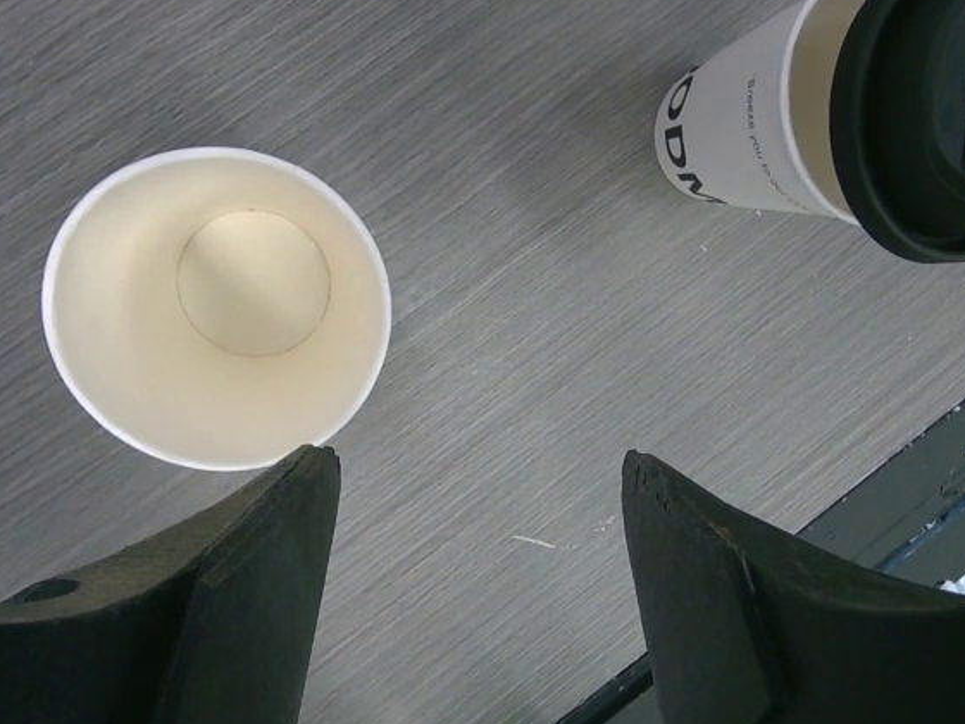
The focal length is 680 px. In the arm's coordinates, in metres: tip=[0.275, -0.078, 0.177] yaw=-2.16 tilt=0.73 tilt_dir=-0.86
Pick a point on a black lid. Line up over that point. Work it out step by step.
Black lid: pixel (936, 85)
Spot straight below the gripper: (396, 354)
Error right in the image ~ 0.123 m
Error up in the image ~ 0.088 m
Image right, in the arm's axes = (cos(yaw), sin(yaw)) = (cos(-2.16), sin(-2.16)) = (-0.556, -0.831)
Image up, in the arm's axes = (-sin(yaw), cos(yaw)) = (0.831, -0.556)
Move = error right * image right + error up * image up = 0.123 * (-0.556, -0.831) + 0.088 * (0.831, -0.556) = (0.005, -0.151) m
Goal = tip + move = (0.275, -0.078) + (0.005, -0.151) = (0.280, -0.229) m
Length of the move = sqrt(0.005**2 + (-0.151)**2) = 0.151 m
Lined up already (within 0.02 m)? 0.151 >= 0.02, so no
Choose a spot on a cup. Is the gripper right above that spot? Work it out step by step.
Cup: pixel (217, 300)
Spot straight below the gripper: (396, 354)
Error right in the image ~ -0.074 m
Error up in the image ~ 0.025 m
Image right, in the arm's axes = (cos(yaw), sin(yaw)) = (cos(-2.16), sin(-2.16)) = (-0.556, -0.831)
Image up, in the arm's axes = (-sin(yaw), cos(yaw)) = (0.831, -0.556)
Move = error right * image right + error up * image up = -0.074 * (-0.556, -0.831) + 0.025 * (0.831, -0.556) = (0.062, 0.048) m
Goal = tip + move = (0.275, -0.078) + (0.062, 0.048) = (0.337, -0.030) m
Length of the move = sqrt(0.062**2 + 0.048**2) = 0.078 m
Lined up (within 0.02 m)? 0.078 >= 0.02, so no
